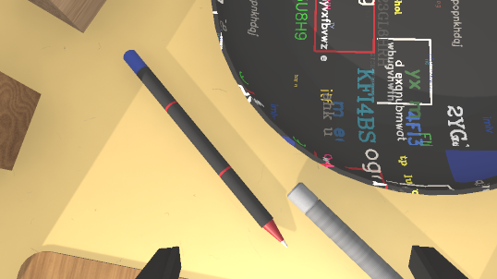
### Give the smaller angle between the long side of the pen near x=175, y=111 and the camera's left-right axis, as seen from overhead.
51 deg

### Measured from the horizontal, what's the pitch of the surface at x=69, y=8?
90 deg

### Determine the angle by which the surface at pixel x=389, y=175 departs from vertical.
50 deg

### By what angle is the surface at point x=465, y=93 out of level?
0 deg

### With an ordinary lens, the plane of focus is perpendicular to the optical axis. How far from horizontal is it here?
13 deg

